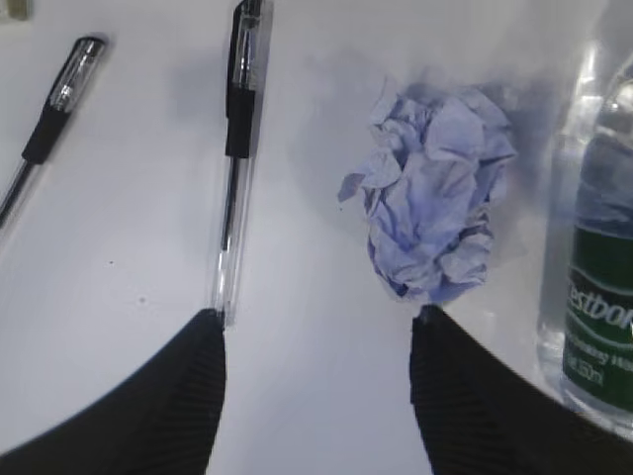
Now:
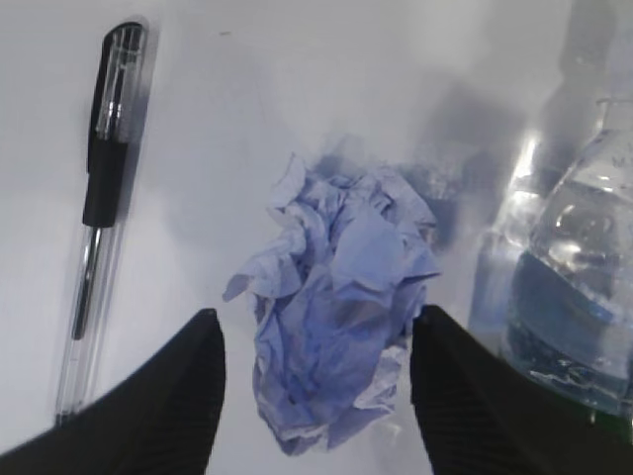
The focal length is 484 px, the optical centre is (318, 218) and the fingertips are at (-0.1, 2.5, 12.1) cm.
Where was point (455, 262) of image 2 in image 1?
[531, 165]
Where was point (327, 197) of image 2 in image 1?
[416, 113]
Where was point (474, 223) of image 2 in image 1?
[546, 128]
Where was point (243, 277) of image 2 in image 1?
[354, 176]
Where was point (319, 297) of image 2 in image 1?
[417, 174]
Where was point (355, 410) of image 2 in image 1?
[452, 283]
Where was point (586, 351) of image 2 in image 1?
out of view
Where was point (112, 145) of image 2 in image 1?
[244, 92]
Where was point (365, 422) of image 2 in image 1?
[461, 290]
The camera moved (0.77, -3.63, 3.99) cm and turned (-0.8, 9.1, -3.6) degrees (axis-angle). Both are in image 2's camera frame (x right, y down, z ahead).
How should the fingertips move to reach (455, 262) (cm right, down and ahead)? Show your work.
Same point in image 1: (531, 165)
Lens distortion: small
With the camera's turn undone = (531, 165) rotated by (0.8, -9.1, 3.6) degrees = (448, 172)
Disparity in y = 172 - 262 = -90 px
Pixels from centre = 172 - 218 = -46 px
Depth = (focal length * move down - pixels from centre * move ahead) / disparity = (484 * (-3.63) - (-46) * 3.99) / (-90) = (-1756.92 - (-183.54)) / (-90) = -1573.38 / (-90) = 17.5 cm
Right of the camera = (x - centre x) * depth / focal length = (455 - 318) * 17.5 / 484 = 5.0 cm
Down from the camera = (y - centre y) * depth / focal length = (262 - 218) * 17.5 / 484 = 1.6 cm
From the fingertips = (right, down, depth) - fingertips = (5.0, 1.6, 17.5) - (-0.1, 2.5, 12.1) = (5.1, -0.9, 5.4) cm
Between the fingers? no
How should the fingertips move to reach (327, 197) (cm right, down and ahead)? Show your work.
Same point in image 1: (416, 113)
Lens distortion: small
With the camera's turn undone = (416, 113) rotated by (0.8, -9.1, 3.6) degrees = (345, 112)
Disparity in y = 112 - 197 = -85 px
Pixels from centre = 112 - 218 = -106 px
Depth = (focal length * move down - pixels from centre * move ahead) / disparity = (484 * (-3.63) - (-106) * 3.99) / (-85) = (-1756.92 - (-422.94)) / (-85) = -1333.98 / (-85) = 15.7 cm
Right of the camera = (x - centre x) * depth / focal length = (327 - 318) * 15.7 / 484 = 0.3 cm
Down from the camera = (y - centre y) * depth / focal length = (197 - 218) * 15.7 / 484 = -0.7 cm
From the fingertips = (right, down, depth) - fingertips = (0.3, -0.7, 15.7) - (-0.1, 2.5, 12.1) = (0.4, -3.2, 3.6) cm
Between the fingers? no
